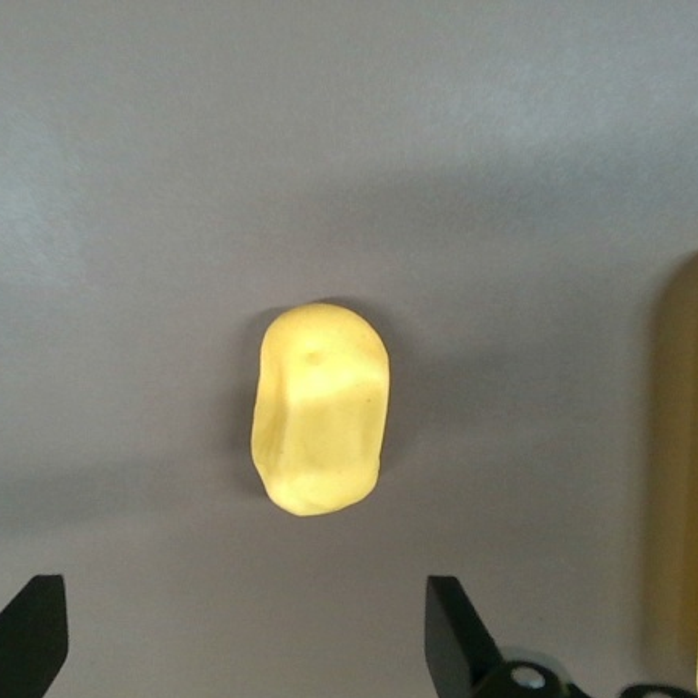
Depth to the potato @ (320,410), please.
around 24.7 centimetres
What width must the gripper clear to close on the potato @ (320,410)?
around 5.8 centimetres
